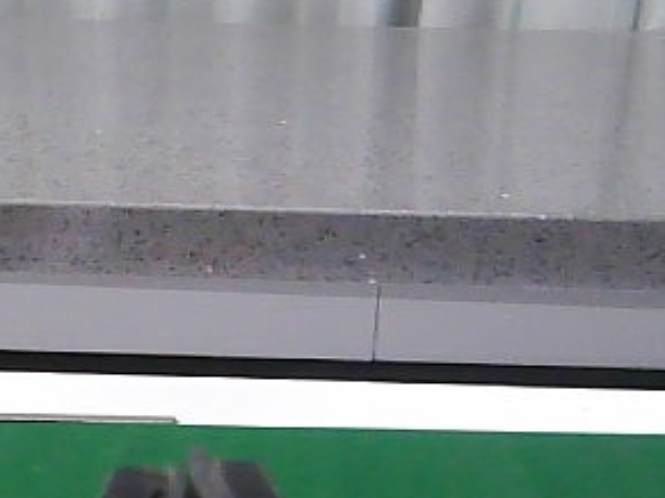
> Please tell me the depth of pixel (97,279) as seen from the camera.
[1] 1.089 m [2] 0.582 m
[2] 0.582 m
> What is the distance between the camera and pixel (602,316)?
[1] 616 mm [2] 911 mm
[1] 616 mm
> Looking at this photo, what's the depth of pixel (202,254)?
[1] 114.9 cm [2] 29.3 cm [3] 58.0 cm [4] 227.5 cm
[3] 58.0 cm
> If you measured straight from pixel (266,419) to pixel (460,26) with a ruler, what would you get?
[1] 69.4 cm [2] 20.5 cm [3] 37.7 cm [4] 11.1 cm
[1] 69.4 cm
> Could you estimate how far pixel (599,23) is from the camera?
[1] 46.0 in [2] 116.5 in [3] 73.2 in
[1] 46.0 in
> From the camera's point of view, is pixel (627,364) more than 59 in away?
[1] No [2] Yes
[1] No
